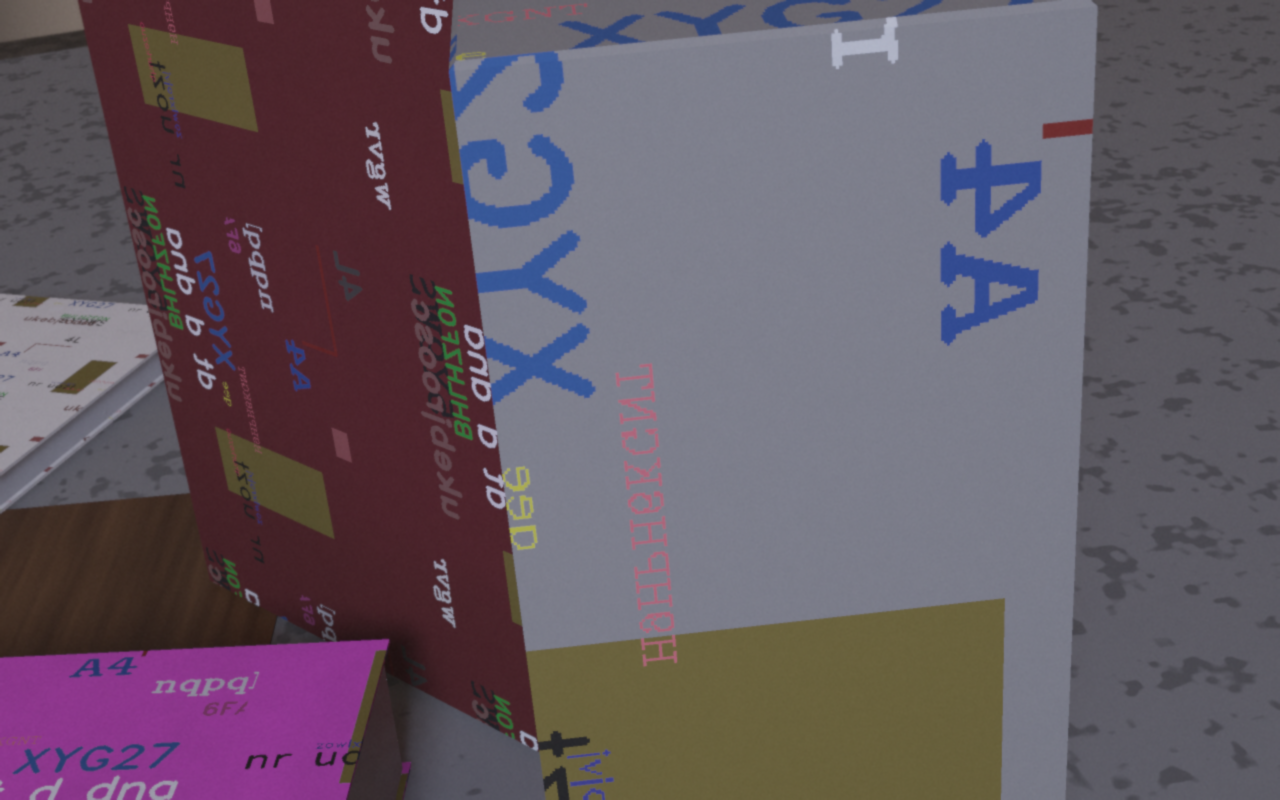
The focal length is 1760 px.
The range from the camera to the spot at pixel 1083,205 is 19.4 centimeters.
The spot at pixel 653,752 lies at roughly 22.4 centimeters from the camera.
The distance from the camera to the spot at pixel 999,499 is 21.1 centimeters.
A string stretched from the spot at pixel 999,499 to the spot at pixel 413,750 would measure 21.8 centimeters.
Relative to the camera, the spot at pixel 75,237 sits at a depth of 70.3 centimeters.
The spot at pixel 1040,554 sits 21.5 centimeters from the camera.
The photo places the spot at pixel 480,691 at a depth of 39.6 centimeters.
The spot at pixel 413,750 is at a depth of 39.6 centimeters.
